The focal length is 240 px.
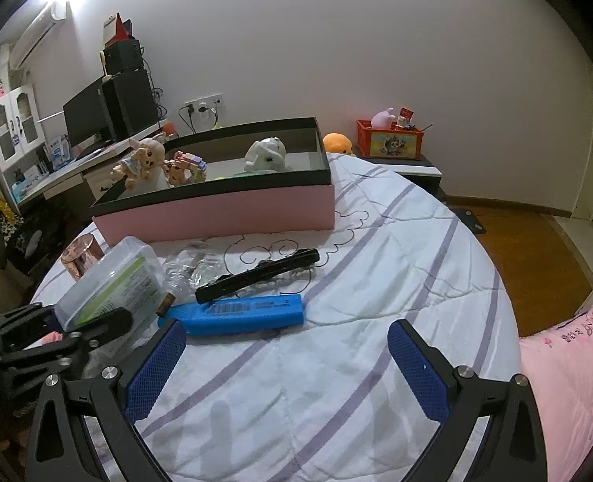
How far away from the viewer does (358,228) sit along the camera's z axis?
216 mm

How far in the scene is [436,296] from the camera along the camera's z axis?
0.148 metres

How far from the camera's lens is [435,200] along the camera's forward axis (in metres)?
0.247

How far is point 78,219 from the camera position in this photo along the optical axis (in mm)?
1691

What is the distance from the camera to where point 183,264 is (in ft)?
0.656

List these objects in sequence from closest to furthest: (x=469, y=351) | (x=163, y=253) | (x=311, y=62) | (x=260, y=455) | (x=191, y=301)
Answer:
(x=260, y=455)
(x=469, y=351)
(x=191, y=301)
(x=163, y=253)
(x=311, y=62)

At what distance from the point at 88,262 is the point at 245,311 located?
16.4cm

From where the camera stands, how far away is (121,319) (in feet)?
0.386

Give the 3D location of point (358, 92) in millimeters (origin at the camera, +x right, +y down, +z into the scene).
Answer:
(340, -800, 1099)

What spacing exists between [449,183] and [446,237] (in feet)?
5.110

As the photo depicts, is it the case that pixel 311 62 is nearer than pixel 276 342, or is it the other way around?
pixel 276 342

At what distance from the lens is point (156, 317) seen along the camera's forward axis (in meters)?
0.149

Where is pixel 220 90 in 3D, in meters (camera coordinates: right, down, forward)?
(-0.407, -0.839, 1.099)

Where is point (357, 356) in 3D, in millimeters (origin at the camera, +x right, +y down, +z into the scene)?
(36, 66, 125)

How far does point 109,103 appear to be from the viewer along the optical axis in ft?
2.585

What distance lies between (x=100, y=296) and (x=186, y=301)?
6.3 cm

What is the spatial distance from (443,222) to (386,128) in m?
1.053

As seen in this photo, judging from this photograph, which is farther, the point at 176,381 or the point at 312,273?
the point at 312,273

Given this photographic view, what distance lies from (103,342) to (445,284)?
235 millimetres

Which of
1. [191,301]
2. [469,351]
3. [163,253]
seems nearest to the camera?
[469,351]

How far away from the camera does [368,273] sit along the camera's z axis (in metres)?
0.172

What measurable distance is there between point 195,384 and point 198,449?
4.2cm

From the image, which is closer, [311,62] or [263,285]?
[263,285]
